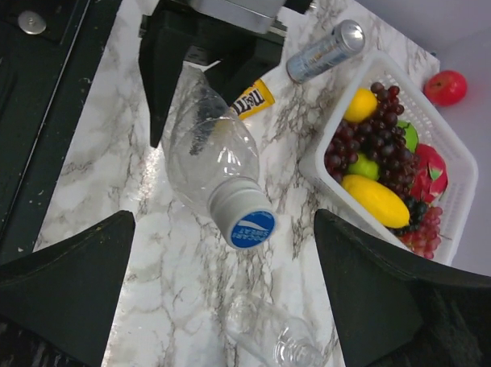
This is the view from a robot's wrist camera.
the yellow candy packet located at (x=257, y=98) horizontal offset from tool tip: Right: 4 cm.
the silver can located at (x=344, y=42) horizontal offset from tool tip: Right: 16 cm.
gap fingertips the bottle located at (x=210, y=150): 6 cm.
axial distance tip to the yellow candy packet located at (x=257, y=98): 35 cm.
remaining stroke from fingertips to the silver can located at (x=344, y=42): 35 cm.
